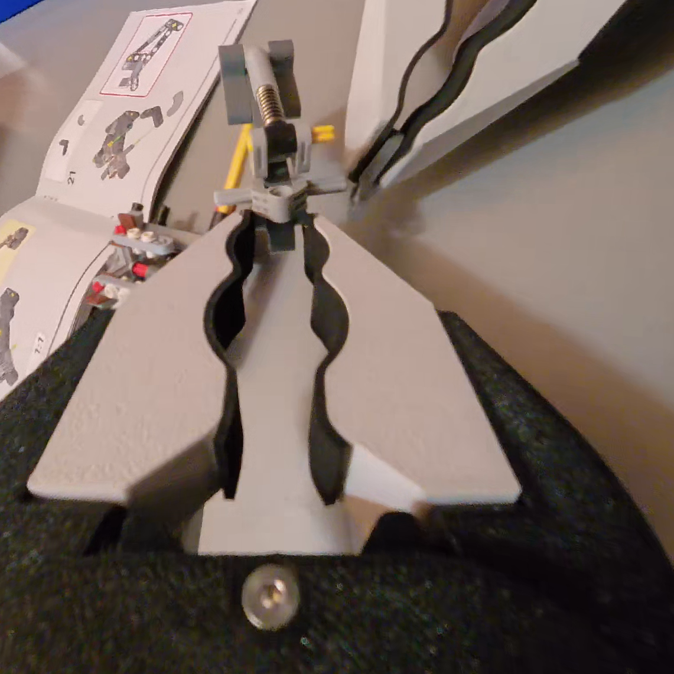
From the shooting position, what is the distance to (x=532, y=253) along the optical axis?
0.151m

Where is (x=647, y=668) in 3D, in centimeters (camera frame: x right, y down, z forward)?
(3.1, 3.2, 5.8)

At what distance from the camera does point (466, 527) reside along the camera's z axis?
0.219ft

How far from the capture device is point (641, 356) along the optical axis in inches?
5.39

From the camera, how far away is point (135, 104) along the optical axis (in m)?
0.235

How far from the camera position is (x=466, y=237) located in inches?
6.26

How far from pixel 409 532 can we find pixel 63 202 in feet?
0.845

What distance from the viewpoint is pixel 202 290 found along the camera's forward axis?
98mm

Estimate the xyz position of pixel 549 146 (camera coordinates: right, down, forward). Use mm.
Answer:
(67, -63, 156)

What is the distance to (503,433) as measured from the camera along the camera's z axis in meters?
0.079

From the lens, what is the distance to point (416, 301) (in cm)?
10.2

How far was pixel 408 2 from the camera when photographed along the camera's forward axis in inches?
4.49

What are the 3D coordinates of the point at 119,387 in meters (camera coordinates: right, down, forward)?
(-0.036, 0.008, 0.077)
